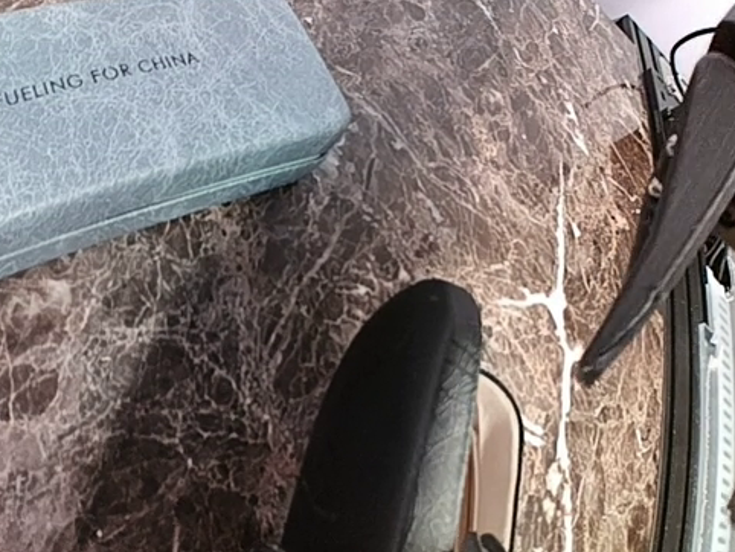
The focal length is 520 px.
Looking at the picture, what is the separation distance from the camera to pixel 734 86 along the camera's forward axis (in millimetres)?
92

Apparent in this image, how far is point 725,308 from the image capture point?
1.259ft

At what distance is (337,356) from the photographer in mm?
171

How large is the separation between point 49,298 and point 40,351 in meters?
0.01

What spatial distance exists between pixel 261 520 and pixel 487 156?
0.649 ft

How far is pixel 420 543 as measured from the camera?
8.3 centimetres

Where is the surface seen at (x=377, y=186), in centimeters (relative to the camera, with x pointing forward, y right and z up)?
(20.6, 0.4, 3.5)

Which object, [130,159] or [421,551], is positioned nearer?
[421,551]

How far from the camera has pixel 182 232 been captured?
6.13 inches

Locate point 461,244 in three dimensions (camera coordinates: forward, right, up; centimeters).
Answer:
(22.2, 4.0, 1.3)

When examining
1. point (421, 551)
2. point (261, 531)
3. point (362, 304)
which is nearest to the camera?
point (421, 551)

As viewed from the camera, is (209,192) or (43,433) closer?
(43,433)

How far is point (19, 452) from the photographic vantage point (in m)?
0.11

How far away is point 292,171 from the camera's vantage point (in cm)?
16.8

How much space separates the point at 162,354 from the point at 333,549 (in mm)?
78

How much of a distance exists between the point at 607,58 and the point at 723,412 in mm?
325

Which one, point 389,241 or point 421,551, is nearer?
point 421,551

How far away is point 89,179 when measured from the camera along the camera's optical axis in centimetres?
10.9

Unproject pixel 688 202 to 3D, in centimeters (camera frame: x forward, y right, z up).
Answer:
(9.6, 6.8, 1.6)

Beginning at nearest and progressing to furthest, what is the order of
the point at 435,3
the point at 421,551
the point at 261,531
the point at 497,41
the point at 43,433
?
the point at 421,551 → the point at 43,433 → the point at 261,531 → the point at 435,3 → the point at 497,41

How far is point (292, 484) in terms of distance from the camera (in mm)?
148

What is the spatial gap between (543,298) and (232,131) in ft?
0.55

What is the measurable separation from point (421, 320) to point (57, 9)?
0.13 m
